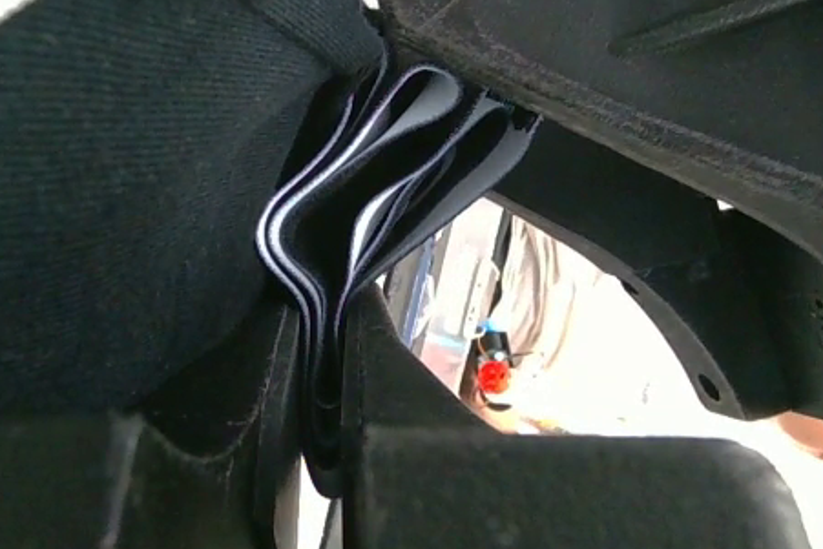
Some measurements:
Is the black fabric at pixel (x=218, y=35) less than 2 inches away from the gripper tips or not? No
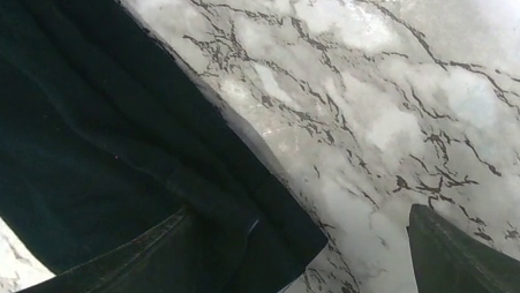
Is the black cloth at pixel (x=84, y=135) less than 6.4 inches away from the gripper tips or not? Yes
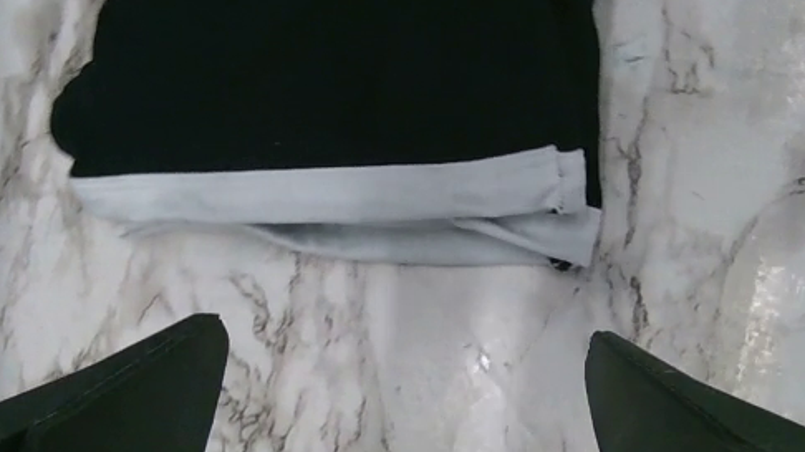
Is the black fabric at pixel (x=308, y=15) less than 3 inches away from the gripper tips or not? No
